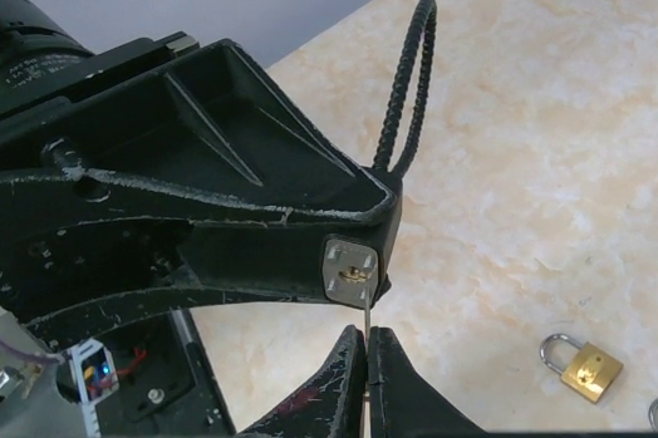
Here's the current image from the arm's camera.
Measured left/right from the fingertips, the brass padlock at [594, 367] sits 16.1 cm right.
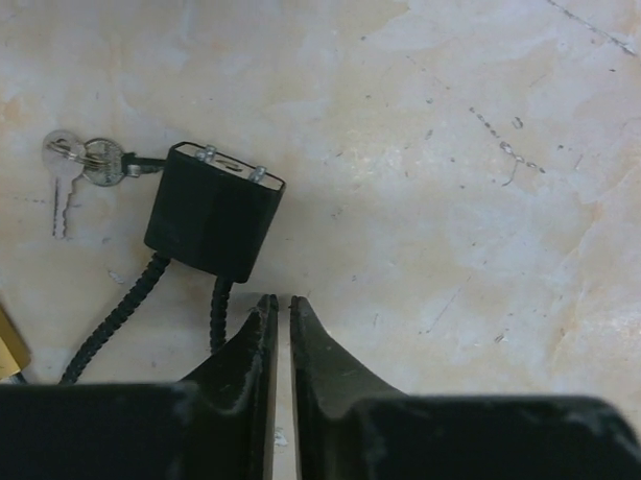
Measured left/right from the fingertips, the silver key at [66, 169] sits 6.8 cm left.
